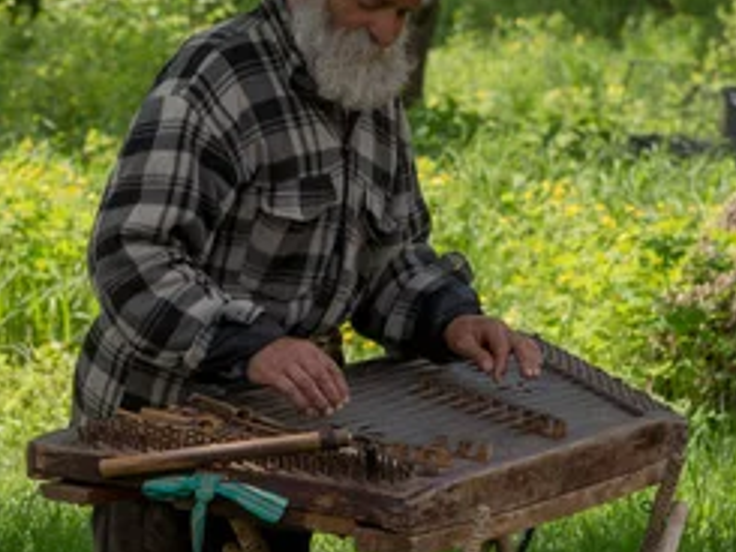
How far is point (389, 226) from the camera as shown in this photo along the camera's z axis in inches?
156

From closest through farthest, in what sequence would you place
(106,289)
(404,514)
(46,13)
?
1. (404,514)
2. (106,289)
3. (46,13)

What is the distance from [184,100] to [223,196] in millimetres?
180

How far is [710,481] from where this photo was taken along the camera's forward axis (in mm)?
6368

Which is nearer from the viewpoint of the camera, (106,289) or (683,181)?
(106,289)

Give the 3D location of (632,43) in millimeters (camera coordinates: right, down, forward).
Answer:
(2754, -2423, 21596)

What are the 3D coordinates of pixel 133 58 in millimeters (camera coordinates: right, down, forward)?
(-1554, -1443, 13747)

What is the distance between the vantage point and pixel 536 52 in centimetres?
1860

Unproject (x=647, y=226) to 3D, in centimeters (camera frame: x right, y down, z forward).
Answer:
(112, -20, 828)

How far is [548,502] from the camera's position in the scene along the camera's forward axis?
11.0 ft

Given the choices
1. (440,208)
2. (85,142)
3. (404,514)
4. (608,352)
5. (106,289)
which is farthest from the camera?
(85,142)

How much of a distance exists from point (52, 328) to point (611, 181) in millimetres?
3473

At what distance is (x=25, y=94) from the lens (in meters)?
12.9

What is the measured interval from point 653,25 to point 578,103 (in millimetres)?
10074

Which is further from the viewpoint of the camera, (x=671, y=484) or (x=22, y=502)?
(x=22, y=502)

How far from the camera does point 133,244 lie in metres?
3.52

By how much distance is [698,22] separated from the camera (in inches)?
954

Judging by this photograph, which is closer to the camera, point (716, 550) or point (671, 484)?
point (671, 484)

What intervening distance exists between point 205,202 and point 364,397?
45cm

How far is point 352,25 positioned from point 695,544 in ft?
9.09

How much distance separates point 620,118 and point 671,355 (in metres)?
6.52

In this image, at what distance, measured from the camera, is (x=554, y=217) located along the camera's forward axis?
9.08 m

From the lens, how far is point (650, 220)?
341 inches
